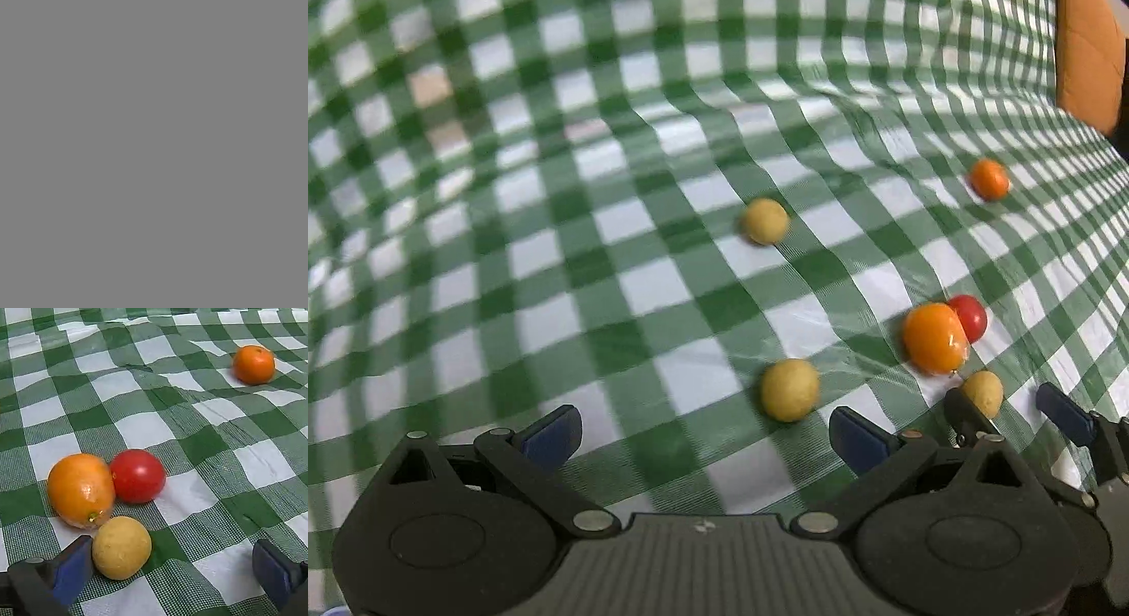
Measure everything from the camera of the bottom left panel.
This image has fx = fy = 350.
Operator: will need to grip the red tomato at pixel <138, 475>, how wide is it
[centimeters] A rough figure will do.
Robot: 3 cm
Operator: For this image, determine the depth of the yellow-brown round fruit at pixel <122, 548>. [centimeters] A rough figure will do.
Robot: 14 cm
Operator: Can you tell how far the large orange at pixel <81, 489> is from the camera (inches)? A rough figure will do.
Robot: 6 in
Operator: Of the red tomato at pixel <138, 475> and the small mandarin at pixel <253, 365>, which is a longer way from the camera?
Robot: the small mandarin
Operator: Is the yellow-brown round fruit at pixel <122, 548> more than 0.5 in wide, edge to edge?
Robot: yes
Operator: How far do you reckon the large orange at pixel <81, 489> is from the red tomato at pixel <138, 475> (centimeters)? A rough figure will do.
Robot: 3 cm
